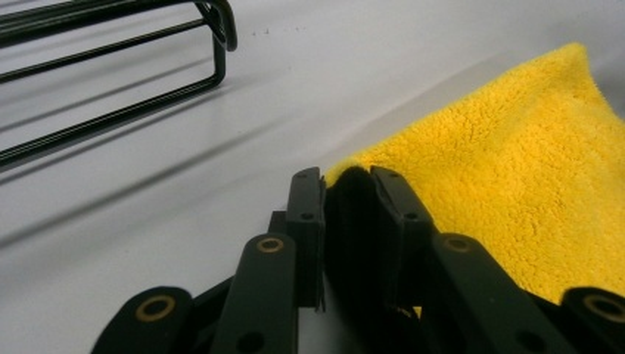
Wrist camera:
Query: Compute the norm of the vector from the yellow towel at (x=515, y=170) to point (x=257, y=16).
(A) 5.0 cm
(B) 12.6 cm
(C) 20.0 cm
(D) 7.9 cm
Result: B
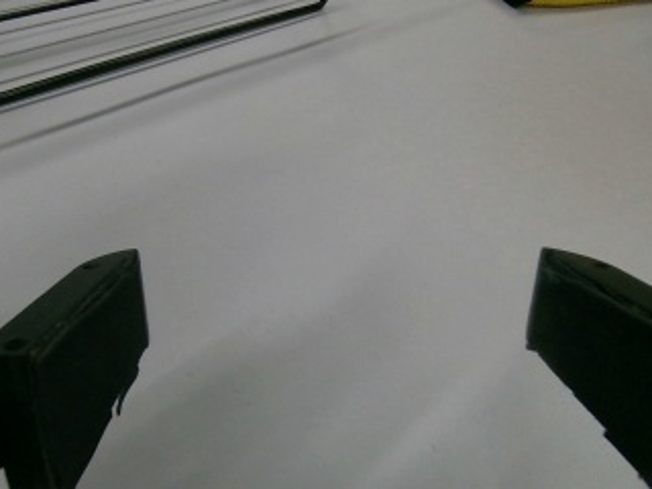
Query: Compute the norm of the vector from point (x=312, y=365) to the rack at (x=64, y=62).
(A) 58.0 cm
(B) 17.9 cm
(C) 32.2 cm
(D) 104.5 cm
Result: B
